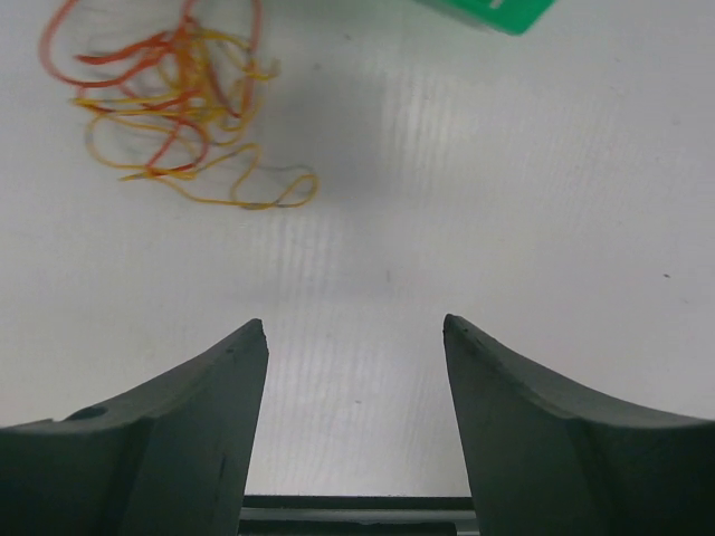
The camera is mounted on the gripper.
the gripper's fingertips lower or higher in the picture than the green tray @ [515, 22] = lower
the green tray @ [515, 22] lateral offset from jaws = 5 cm right
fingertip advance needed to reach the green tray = 8 cm
